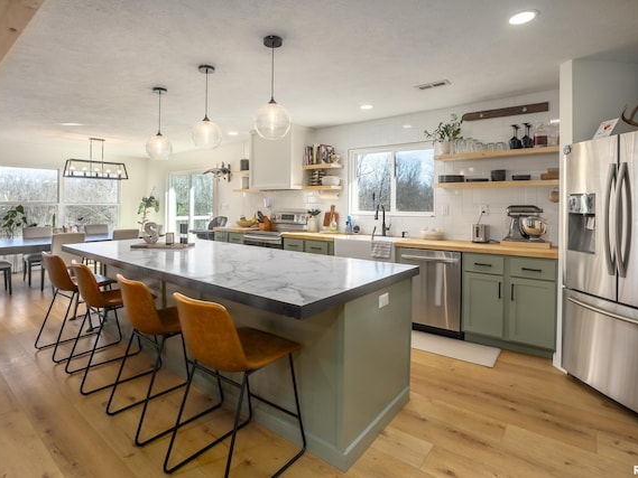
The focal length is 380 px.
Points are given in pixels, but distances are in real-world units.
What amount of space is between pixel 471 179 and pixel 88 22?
3565 millimetres

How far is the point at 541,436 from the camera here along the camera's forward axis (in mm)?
2141

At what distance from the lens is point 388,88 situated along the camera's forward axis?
3.60m

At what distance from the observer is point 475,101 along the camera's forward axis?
3999 millimetres

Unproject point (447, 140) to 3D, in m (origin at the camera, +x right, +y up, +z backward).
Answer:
(1.37, 1.05, -4.09)

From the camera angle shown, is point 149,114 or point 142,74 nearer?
point 142,74

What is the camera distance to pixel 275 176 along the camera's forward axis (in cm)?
531

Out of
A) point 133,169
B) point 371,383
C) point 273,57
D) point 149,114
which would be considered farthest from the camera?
point 133,169

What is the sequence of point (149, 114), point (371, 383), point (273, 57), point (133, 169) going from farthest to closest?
1. point (133, 169)
2. point (149, 114)
3. point (273, 57)
4. point (371, 383)

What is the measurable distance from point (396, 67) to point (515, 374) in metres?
2.57

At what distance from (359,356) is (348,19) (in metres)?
1.95

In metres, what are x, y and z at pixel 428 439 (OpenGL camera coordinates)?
(0.60, -1.09, -2.09)

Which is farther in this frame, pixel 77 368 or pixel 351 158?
pixel 351 158

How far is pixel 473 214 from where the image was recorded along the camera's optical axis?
163 inches

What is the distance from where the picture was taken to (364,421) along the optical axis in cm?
201

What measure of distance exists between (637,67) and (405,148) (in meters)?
2.19

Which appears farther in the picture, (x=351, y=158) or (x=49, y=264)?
(x=351, y=158)

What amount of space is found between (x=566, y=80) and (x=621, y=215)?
1237 millimetres

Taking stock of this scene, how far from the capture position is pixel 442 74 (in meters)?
3.23

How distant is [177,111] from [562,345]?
4.45m

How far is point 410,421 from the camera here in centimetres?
226

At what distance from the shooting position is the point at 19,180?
6879 millimetres

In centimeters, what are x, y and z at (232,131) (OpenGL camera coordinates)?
(-127, 158, -560)
